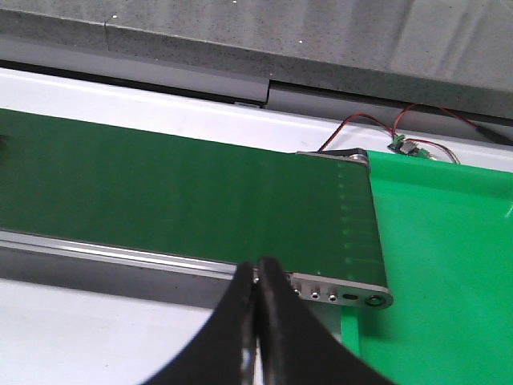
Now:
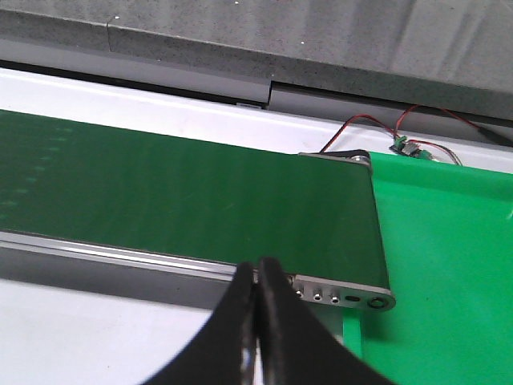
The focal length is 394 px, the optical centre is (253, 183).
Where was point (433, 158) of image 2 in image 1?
[431, 156]
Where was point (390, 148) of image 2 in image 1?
[388, 147]
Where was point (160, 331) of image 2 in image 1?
[158, 330]
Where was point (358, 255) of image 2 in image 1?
[356, 253]
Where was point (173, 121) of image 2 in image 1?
[171, 120]
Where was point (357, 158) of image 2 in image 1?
[355, 157]
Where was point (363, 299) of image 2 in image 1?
[361, 297]
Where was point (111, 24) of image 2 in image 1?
[109, 23]
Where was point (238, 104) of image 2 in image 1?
[236, 103]
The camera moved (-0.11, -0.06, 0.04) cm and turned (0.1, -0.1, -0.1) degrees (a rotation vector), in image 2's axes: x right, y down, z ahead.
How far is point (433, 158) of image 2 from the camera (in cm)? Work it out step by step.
Same point in image 1: (431, 156)
Lens distortion: small
Corrected for the turn = (431, 156) rotated by (-0.1, 0.1, 0.1) degrees = (432, 157)
Parallax in x = 432 − 433 = -1 px, too small to triangulate
Depth ≈ 54.2 cm
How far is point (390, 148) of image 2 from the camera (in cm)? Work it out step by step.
Same point in image 1: (388, 147)
Lens distortion: small
Corrected for the turn = (388, 147) rotated by (-0.1, 0.1, 0.1) degrees = (389, 148)
Parallax in x = 389 − 390 = -1 px, too small to triangulate
Depth ≈ 55.1 cm
